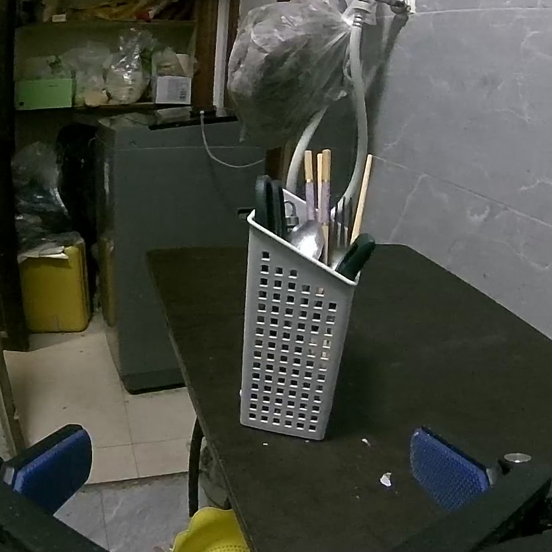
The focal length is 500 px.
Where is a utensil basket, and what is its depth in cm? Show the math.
Position in the image: (297, 340)
Edge pixels: (244, 326), (346, 330)
Size in the image = √((346 - 244)² + (330 - 326)²) = 102 px
True size ≈ 7.5 cm
Depth = focal length · true size / size in the image = 500 · 7.5 / 102 = 36.8 cm
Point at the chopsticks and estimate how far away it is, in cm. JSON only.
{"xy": [326, 185], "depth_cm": 42.2}
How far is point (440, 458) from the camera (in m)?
0.12
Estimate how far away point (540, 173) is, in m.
0.59
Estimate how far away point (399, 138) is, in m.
0.90
